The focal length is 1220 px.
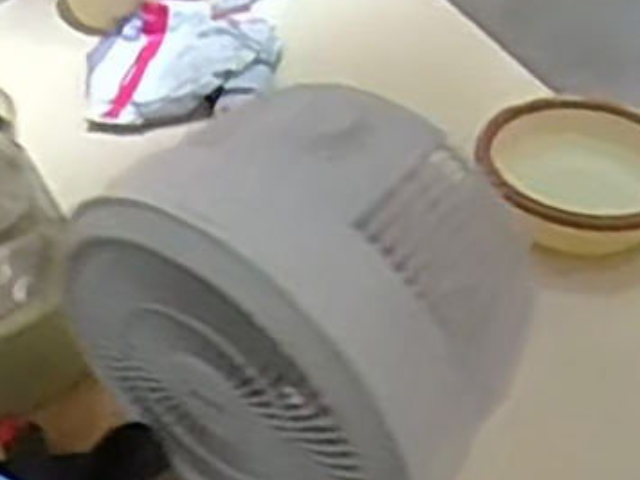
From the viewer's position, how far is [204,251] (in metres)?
0.67

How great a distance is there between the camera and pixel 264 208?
68.1 centimetres

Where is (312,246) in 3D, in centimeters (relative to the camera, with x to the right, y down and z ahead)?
(-0.5, 0.3, 67.4)

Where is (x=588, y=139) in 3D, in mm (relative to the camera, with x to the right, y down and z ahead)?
(471, -184, 2364)

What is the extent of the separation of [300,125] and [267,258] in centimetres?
10.8

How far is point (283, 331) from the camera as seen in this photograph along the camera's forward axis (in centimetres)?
66.4

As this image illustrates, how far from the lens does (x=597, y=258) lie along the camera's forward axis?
2080 mm

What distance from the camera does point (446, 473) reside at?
707 mm

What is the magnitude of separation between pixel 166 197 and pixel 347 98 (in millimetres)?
128

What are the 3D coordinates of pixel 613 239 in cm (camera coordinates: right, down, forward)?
(45.3, -0.4, 209.5)

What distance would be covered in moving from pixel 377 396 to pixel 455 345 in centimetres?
5.5

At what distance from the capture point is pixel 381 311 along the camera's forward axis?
0.68 metres

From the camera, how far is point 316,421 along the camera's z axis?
72.5 centimetres

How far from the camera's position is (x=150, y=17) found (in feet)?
8.74

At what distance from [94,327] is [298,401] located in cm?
16.8

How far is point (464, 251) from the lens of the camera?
0.75m

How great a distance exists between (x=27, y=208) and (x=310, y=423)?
12.60 inches

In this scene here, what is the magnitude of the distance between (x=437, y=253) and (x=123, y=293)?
0.617ft
